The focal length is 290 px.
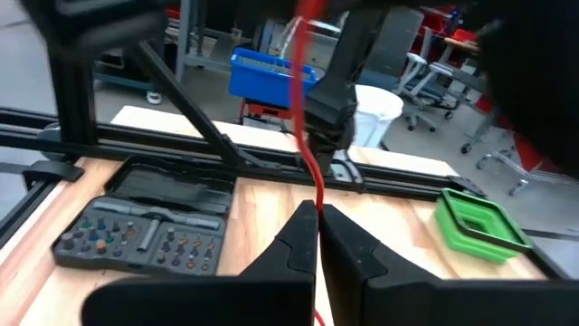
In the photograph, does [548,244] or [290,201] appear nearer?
[290,201]

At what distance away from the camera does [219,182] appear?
1.448 feet

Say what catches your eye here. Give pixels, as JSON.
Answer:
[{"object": "cord", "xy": [318, 184]}]

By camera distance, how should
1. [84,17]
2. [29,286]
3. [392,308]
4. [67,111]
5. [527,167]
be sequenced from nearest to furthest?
[392,308], [84,17], [29,286], [67,111], [527,167]

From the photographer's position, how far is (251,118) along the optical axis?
200.3 cm

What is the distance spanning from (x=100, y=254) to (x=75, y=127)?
0.203 metres

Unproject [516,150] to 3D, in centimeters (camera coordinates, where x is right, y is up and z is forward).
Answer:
(211.7, 12.9, 273.0)

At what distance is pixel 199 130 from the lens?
42.4cm

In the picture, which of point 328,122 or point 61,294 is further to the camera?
point 328,122

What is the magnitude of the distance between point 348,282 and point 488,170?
3.384 meters

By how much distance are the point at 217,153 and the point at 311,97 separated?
0.592ft

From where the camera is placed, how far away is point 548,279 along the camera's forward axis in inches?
18.15

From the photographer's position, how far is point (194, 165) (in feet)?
1.453

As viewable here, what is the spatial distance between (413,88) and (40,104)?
3229mm

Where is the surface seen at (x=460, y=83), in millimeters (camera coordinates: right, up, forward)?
(2030, 969, 3494)

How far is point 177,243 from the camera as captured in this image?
31.7 cm

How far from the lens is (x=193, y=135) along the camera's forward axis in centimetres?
52.3

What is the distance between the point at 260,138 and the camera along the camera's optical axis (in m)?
0.593
